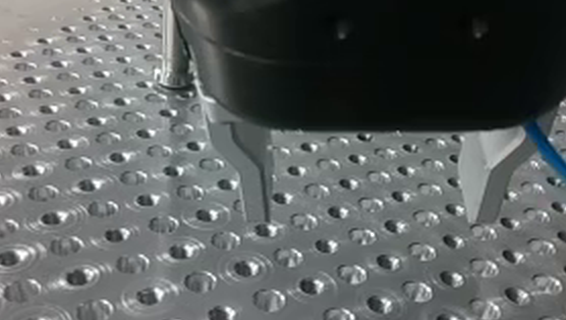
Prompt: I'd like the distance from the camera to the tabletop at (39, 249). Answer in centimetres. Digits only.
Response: 17.9

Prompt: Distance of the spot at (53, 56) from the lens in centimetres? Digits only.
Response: 29.5

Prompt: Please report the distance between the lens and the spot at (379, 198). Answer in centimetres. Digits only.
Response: 22.1

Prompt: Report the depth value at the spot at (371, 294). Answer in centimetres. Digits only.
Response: 17.7

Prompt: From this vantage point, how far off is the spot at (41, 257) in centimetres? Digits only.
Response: 17.6

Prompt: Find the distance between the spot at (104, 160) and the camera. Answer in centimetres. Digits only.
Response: 22.3

